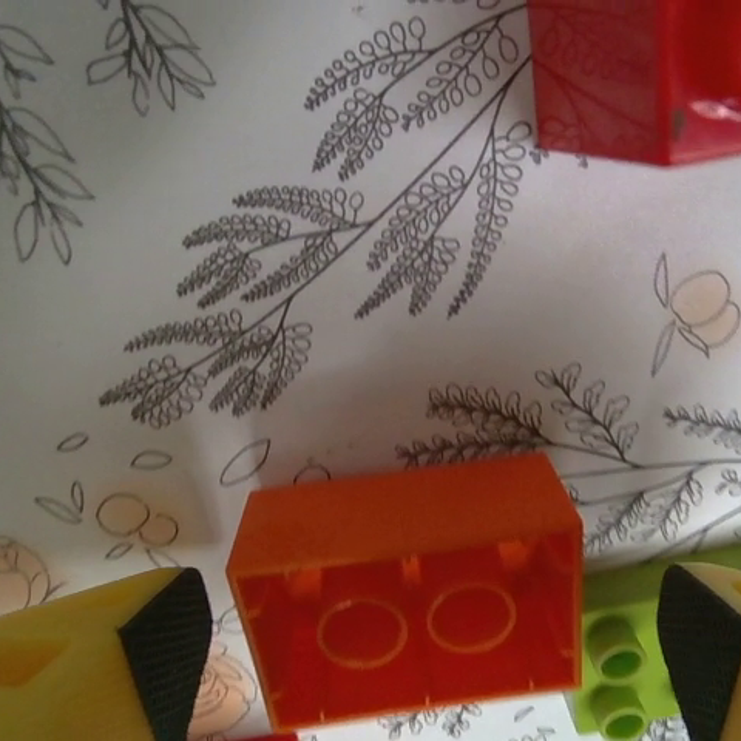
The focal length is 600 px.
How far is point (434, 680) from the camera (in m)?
0.090
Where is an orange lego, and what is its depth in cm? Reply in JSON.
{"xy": [408, 593], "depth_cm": 8.5}
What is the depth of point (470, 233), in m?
0.087
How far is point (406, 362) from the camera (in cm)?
9.4
